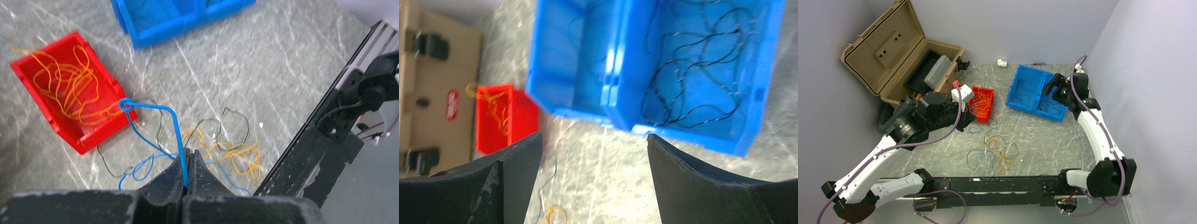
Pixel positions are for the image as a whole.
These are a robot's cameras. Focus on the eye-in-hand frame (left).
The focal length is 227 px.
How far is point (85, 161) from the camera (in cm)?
41.4
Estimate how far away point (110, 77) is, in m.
0.380
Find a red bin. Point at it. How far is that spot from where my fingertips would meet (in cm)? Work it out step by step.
Where the fingertips would meet: at (191, 153), depth ≈ 14.9 cm
Red bin: at (58, 126), depth ≈ 34.8 cm
Ahead = object depth - fingertip depth = 34.8 - 14.9 = 19.9 cm
Right of the fingertips ≈ -21.5 cm
Down from the fingertips ≈ -1.9 cm
Total distance = √(ahead² + right² + down²) = √(19.9² + (-21.5)² + (-1.9)²) = 29.4 cm
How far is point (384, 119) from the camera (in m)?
0.529
